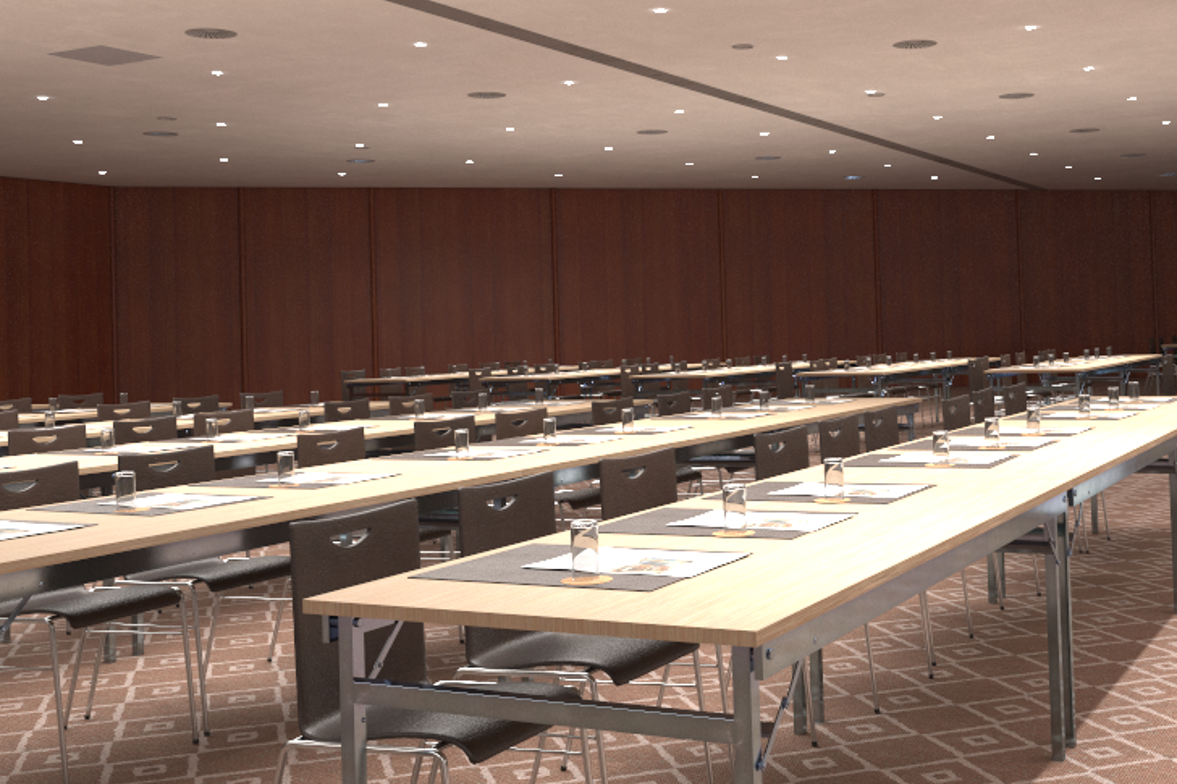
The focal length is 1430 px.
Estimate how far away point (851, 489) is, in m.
4.207
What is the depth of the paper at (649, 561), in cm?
303.3
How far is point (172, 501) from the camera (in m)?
4.473
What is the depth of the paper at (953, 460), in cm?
508.7
